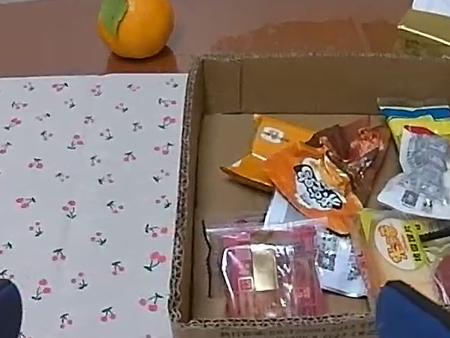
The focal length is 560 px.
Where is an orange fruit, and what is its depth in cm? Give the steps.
Pixel: (136, 20)
Opposite edges: (102, 2), (173, 23)
Size in pixels = sqrt((173 - 102)^2 + (23 - 2)^2) = 74 px
True size: about 7.7 cm
Depth = focal length * true size / size in pixels = 560 * 7.7 / 74 = 58.3 cm
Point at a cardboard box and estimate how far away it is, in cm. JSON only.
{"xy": [319, 91], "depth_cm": 48.1}
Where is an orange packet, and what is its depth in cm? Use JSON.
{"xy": [273, 134], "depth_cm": 43.0}
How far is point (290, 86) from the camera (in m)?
0.48
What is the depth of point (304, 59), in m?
0.46
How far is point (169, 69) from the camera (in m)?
0.58
